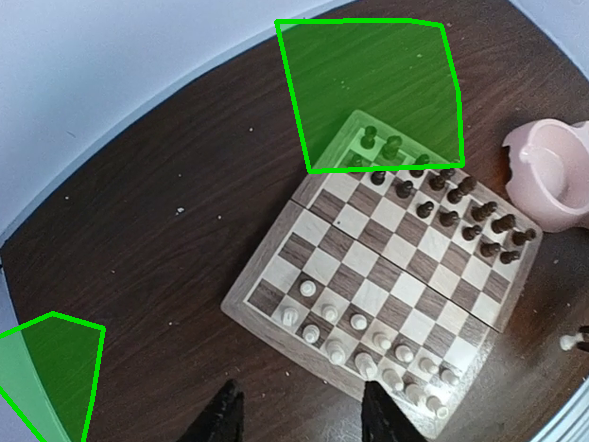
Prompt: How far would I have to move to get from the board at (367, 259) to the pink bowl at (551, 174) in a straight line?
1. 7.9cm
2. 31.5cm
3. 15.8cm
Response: 2. 31.5cm

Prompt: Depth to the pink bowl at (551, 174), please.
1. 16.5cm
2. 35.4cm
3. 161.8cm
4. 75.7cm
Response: 2. 35.4cm

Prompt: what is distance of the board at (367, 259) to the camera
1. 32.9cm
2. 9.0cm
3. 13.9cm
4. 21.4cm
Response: 1. 32.9cm

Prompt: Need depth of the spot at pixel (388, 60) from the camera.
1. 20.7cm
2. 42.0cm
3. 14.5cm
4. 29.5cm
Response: 2. 42.0cm

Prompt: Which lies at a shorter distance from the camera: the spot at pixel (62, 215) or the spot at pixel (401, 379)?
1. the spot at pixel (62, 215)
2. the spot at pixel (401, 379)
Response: 2. the spot at pixel (401, 379)

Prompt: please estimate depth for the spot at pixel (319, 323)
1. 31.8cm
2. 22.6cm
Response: 1. 31.8cm

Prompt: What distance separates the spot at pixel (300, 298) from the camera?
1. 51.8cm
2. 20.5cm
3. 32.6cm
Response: 3. 32.6cm

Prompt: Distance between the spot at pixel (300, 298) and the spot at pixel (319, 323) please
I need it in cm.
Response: 3.3cm

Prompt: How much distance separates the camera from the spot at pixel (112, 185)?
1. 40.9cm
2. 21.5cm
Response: 1. 40.9cm

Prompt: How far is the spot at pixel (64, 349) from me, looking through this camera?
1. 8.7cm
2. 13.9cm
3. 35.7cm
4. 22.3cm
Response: 3. 35.7cm

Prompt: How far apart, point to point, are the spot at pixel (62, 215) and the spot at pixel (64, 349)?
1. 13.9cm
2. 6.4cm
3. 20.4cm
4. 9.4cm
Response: 3. 20.4cm

